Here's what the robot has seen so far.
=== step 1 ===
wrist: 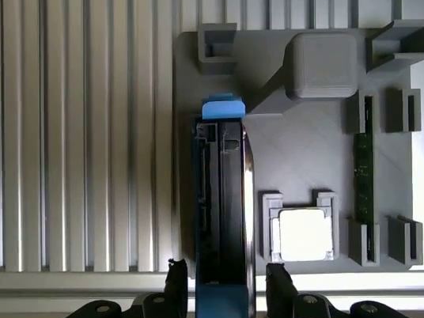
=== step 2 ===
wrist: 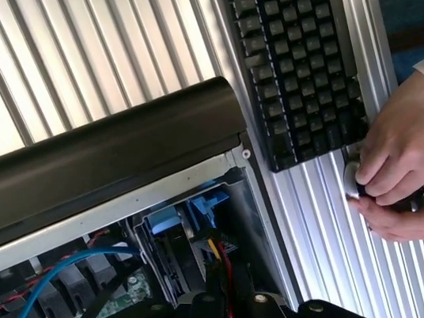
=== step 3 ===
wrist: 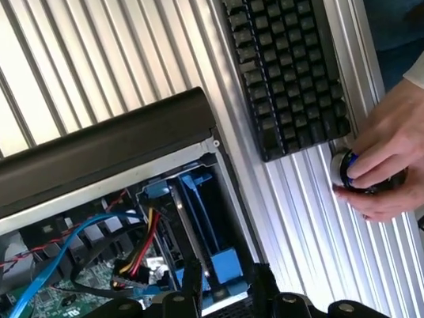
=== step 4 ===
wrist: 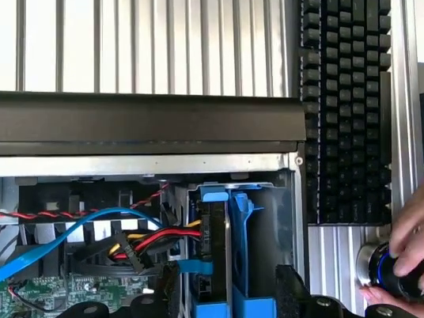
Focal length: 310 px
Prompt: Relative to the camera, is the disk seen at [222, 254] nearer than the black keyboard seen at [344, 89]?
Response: Yes.

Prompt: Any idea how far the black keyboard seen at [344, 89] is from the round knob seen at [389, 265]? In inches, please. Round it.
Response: 8

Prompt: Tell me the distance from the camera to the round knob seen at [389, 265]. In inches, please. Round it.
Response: 14

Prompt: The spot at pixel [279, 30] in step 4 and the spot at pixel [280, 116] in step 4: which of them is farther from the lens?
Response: spot at pixel [279, 30] in step 4

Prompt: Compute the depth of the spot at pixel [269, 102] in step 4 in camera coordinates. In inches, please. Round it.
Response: 8

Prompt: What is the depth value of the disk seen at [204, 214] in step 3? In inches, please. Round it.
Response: 11

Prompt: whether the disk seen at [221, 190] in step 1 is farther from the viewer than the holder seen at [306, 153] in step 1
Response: No.

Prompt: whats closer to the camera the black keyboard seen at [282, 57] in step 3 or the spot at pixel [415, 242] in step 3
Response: black keyboard seen at [282, 57] in step 3

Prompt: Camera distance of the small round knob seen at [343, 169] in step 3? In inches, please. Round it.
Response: 17

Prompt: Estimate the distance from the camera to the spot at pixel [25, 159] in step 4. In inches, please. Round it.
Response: 6

